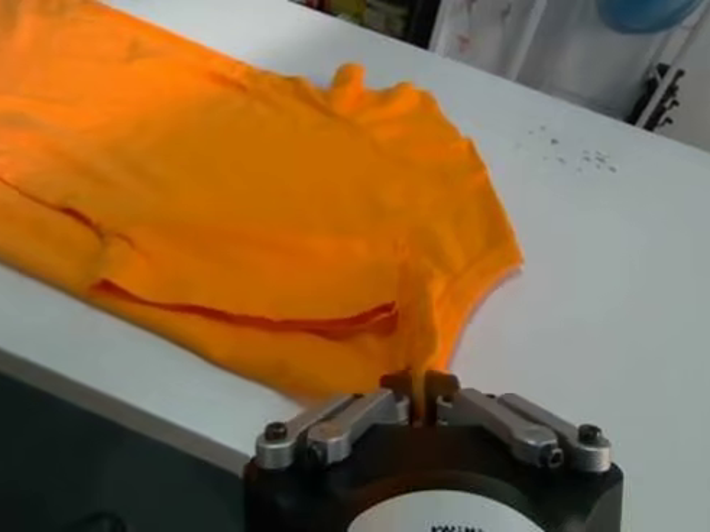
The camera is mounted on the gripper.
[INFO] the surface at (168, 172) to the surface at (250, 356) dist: 0.15 m
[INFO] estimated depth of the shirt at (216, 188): 0.34 m
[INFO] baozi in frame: no
